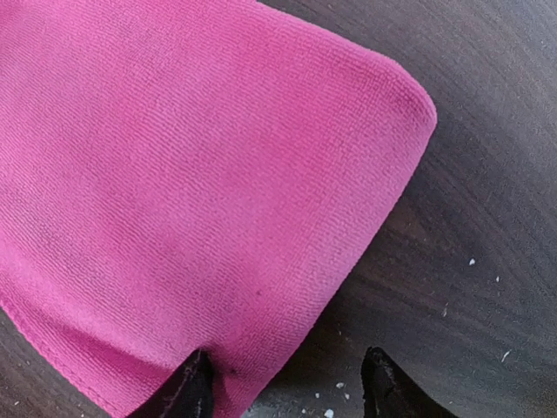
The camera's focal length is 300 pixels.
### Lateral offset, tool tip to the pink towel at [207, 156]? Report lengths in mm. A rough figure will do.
28 millimetres to the left

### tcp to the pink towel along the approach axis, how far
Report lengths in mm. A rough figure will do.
35 millimetres

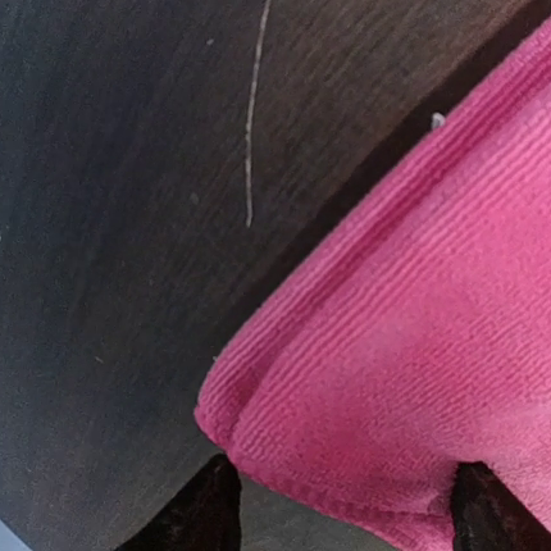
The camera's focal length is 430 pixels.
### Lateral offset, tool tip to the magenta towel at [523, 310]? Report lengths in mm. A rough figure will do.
32 millimetres to the right

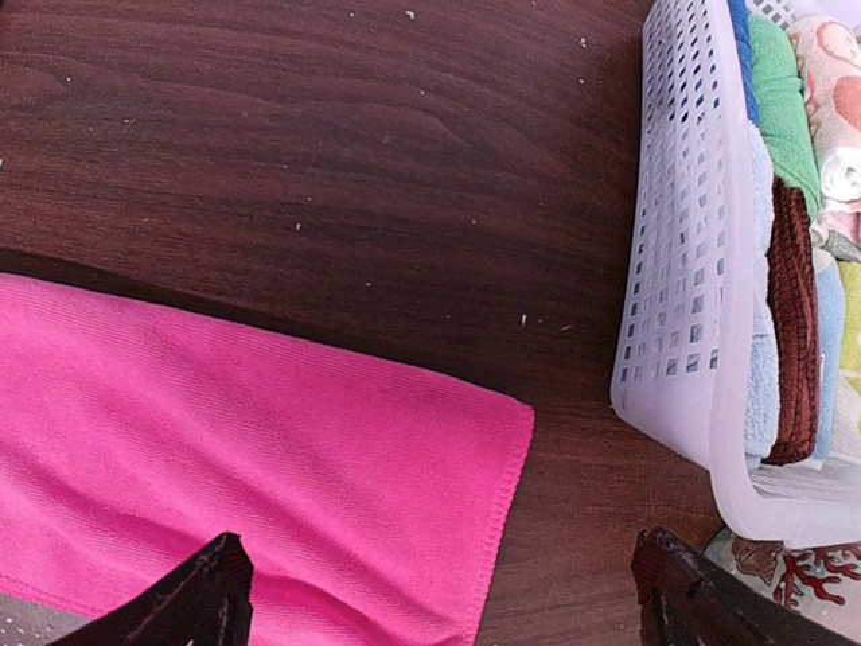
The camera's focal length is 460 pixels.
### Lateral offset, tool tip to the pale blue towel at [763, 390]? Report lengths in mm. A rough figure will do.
119 millimetres to the right

